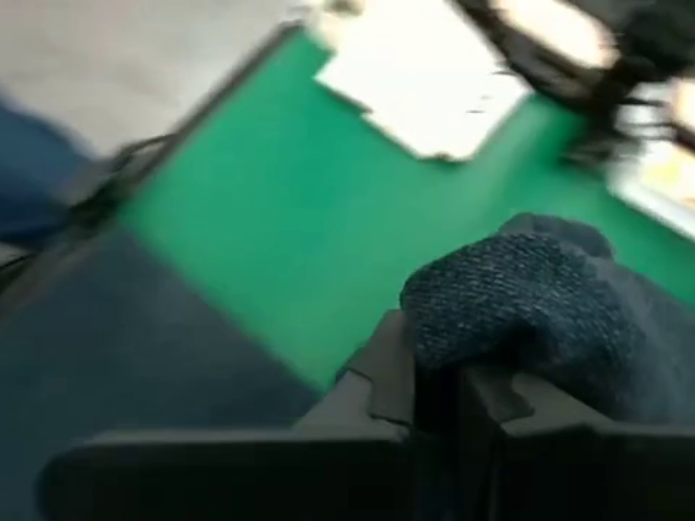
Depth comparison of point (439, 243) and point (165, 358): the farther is point (439, 243).
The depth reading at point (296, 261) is 443mm.
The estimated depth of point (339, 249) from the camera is 456mm.
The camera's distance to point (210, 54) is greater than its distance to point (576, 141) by 1097mm.
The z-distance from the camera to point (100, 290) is 353mm.
